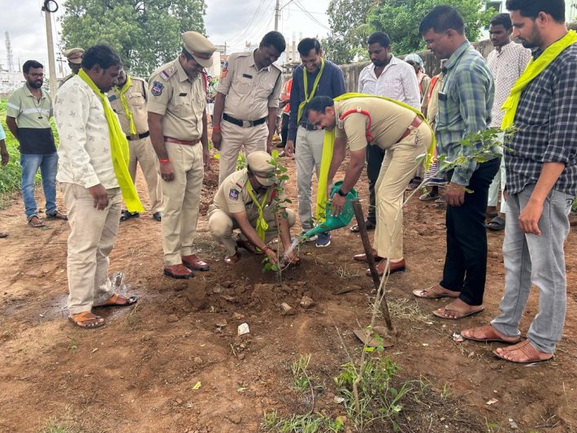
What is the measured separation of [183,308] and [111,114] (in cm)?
147

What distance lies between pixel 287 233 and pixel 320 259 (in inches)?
22.2

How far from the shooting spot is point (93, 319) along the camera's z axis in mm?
3172

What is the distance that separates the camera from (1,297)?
146 inches

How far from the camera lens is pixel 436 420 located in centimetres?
227

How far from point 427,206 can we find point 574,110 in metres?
3.88

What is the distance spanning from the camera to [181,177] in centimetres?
385

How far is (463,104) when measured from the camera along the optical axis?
2.97 metres

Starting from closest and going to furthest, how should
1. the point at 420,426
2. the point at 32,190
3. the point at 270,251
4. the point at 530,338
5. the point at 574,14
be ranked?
1. the point at 420,426
2. the point at 530,338
3. the point at 270,251
4. the point at 32,190
5. the point at 574,14

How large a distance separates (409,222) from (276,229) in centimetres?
195

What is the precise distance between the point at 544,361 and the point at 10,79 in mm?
70870

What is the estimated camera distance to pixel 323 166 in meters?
4.07

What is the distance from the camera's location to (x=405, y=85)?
4879mm

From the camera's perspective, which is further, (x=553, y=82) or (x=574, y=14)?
(x=574, y=14)

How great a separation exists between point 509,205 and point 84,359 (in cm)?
264

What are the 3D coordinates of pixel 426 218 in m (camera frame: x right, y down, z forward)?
(1.65, 0.02, 5.63)

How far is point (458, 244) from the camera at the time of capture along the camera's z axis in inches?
132

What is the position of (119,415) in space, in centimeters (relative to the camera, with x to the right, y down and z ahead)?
(-84, 99, 230)

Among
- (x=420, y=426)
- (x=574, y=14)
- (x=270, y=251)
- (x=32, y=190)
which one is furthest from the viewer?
(x=574, y=14)

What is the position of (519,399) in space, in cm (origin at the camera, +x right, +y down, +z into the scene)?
(117, 93, 242)

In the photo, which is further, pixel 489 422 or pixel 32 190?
pixel 32 190

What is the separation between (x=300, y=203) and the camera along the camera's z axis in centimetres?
480

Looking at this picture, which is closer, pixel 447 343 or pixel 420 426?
pixel 420 426
